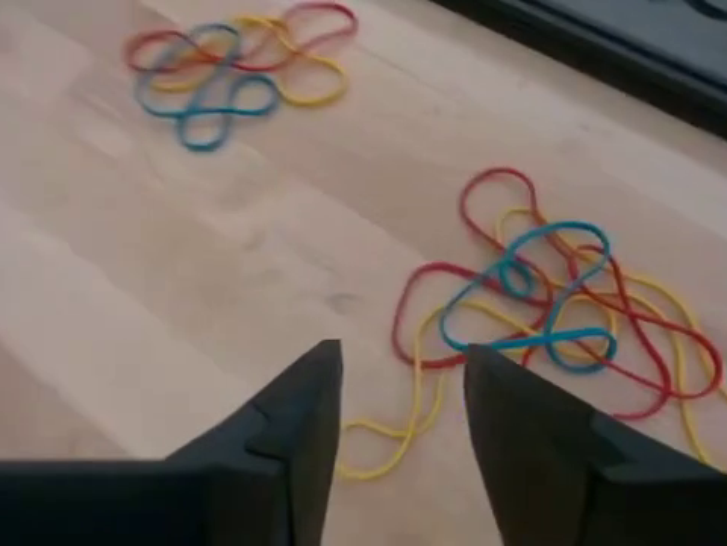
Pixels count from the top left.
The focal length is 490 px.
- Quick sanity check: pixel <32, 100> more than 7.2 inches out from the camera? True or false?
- true
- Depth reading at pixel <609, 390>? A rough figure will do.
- 8 inches
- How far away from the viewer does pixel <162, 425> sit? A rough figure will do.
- 8 inches
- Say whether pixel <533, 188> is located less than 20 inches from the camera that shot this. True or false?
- true
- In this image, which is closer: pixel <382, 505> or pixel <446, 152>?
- pixel <382, 505>
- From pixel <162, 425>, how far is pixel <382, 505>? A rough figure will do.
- 4 inches
